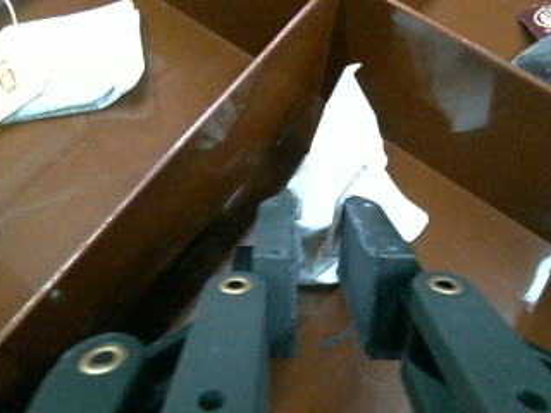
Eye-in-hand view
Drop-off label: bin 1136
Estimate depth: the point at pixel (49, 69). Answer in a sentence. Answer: The distance from the camera to the point at pixel (49, 69) is 5.0 inches.
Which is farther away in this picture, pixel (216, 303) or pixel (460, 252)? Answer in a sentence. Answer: Comparing pixel (460, 252) and pixel (216, 303), the more distant object is pixel (460, 252).
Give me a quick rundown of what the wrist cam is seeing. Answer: Two dark gripper fingers reach in from the bottom and are closed around or right up against a crumpled white packet. It's in a glossy brown compartment with raised dividers. Another pale packet lies in the compartment at upper left, and a bit of something dark red shows at the top right corner.
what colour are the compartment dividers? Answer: Glossy brown
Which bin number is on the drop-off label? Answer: Bin 1136
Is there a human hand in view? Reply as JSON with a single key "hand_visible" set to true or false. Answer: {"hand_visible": false}
